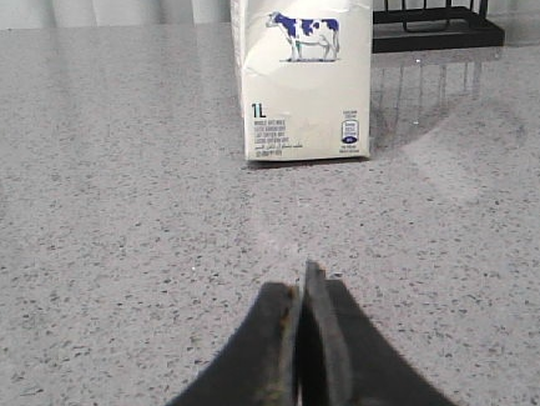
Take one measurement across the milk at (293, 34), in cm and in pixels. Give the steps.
True size ≈ 7.3 cm
Endpoints: (233, 34), (371, 34)
Size in the image = 371 − 233 = 138 px
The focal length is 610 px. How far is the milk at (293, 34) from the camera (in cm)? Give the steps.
Depth = focal length × true size / size in the image = 610 × 7.3 / 138 = 32.3 cm
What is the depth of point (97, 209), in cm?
32.4
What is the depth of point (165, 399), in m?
0.20
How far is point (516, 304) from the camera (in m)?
0.24
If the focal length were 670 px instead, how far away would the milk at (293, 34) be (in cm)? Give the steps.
Depth = focal length × true size / size in the image = 670 × 7.3 / 138 = 35.4 cm
